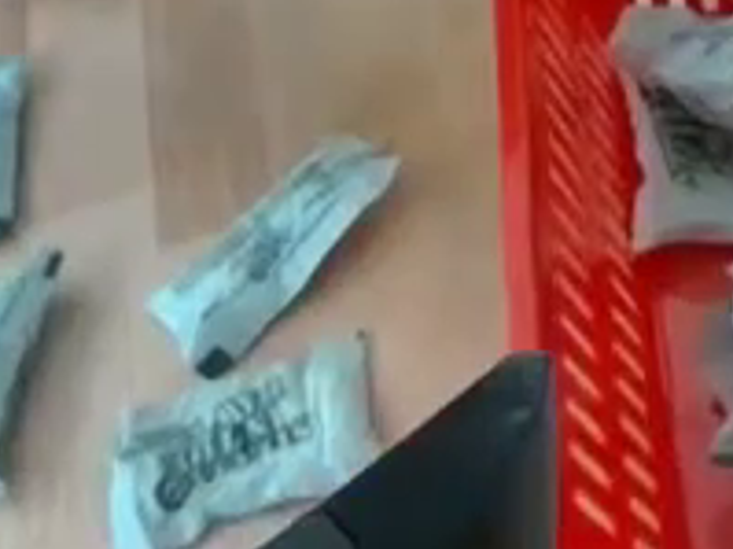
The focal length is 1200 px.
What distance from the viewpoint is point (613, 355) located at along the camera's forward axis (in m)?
0.197

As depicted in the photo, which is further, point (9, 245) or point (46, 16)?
point (46, 16)

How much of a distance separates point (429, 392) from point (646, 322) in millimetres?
45

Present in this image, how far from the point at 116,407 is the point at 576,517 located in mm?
128

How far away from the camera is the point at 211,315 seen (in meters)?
0.254

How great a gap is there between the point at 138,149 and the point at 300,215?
0.061m

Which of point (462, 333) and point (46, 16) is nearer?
point (462, 333)

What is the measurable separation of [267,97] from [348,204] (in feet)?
0.170

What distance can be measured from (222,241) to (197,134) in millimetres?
42

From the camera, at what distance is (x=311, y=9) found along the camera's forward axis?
0.304m

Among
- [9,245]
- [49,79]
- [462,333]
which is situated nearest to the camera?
[462,333]

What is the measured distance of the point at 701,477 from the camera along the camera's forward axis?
0.201 m

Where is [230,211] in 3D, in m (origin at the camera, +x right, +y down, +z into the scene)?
(-0.029, -0.014, 0.278)

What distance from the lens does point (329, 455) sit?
0.232 meters

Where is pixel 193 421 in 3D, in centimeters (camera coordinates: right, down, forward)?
(-3.2, 2.8, 24.7)

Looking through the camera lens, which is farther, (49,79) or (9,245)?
(49,79)

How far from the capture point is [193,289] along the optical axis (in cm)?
25.8

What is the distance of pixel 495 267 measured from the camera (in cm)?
24.4

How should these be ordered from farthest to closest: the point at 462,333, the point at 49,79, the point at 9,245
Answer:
the point at 49,79, the point at 9,245, the point at 462,333

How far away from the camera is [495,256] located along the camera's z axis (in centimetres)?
24.6

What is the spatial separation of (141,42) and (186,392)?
0.352 feet

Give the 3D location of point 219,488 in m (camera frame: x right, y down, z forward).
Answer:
(-0.026, 0.040, 0.238)

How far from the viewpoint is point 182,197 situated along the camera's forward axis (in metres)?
0.286
